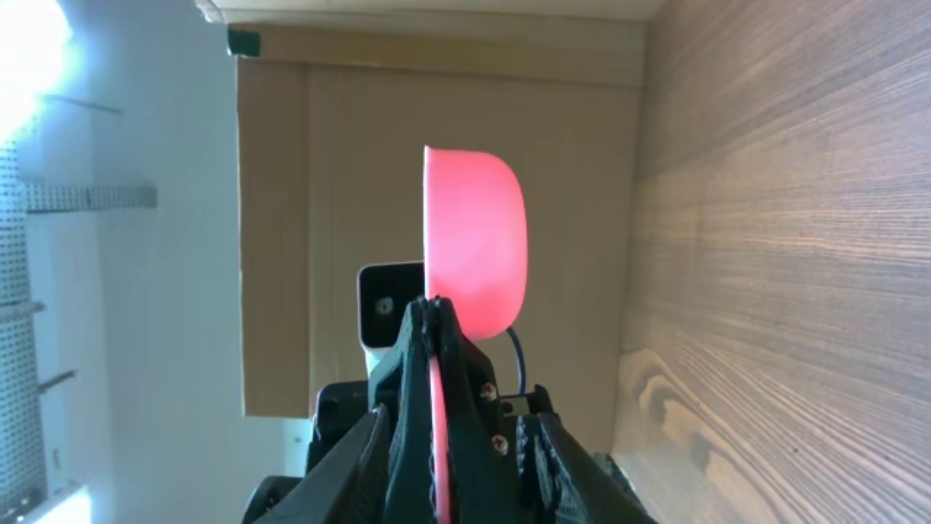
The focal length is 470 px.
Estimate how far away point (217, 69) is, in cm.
216.9
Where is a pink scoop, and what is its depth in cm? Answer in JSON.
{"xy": [473, 198], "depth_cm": 15.2}
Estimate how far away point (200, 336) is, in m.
2.330
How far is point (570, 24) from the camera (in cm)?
79.2
